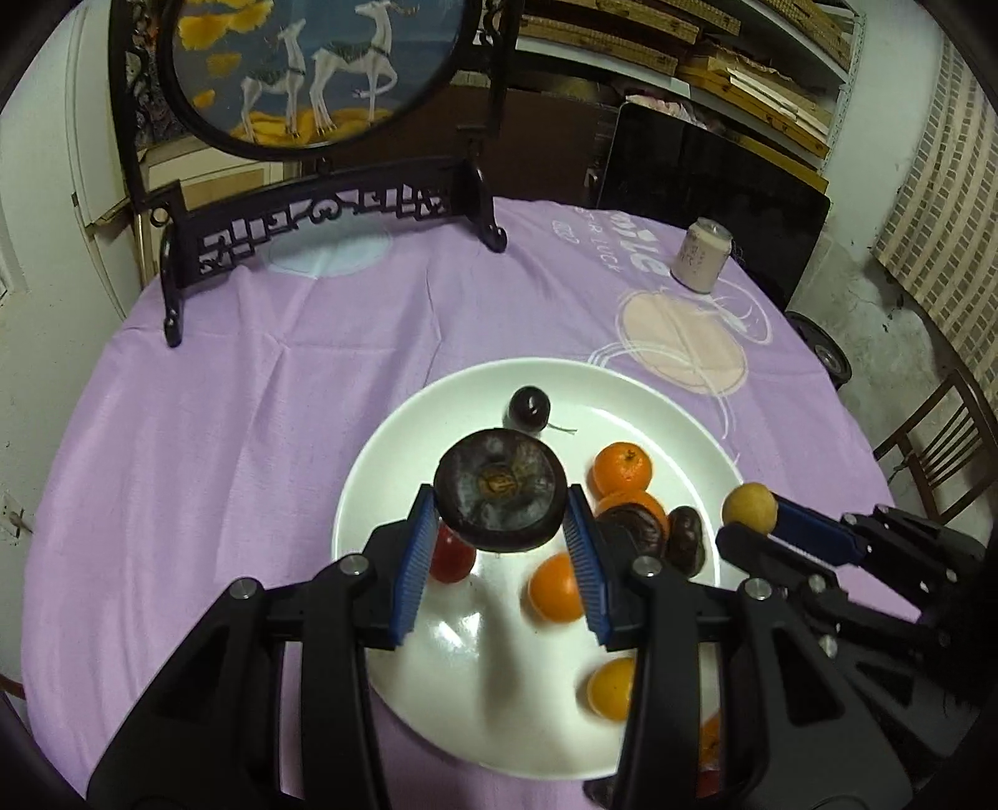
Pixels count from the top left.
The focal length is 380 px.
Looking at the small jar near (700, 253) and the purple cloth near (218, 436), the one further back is the small jar.
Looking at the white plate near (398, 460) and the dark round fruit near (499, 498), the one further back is the white plate.
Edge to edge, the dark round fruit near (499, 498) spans 1.6 in.
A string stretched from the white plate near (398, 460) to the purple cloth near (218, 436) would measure 5.7 in.
